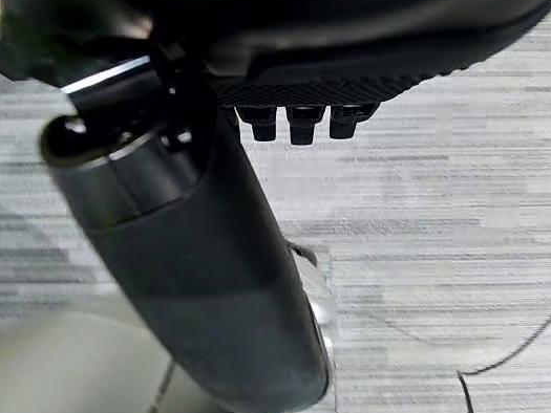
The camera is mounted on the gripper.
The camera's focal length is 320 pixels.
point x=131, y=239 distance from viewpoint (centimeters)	6.2
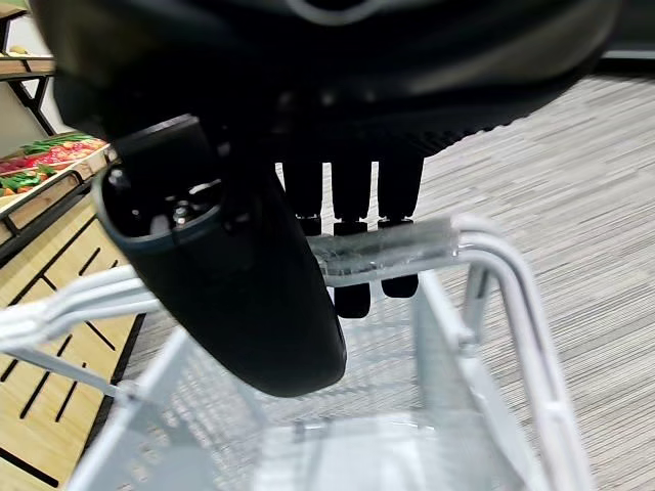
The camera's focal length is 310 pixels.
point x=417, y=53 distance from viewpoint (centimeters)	4.8
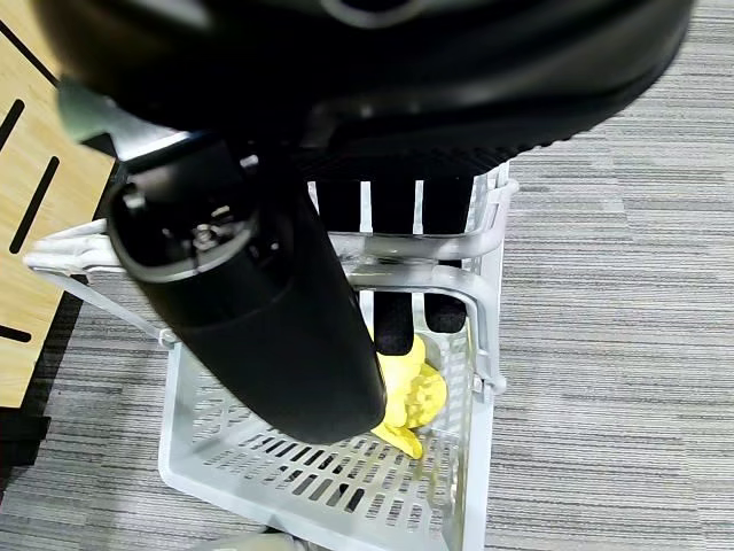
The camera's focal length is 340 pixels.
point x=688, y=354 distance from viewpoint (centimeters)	59.2
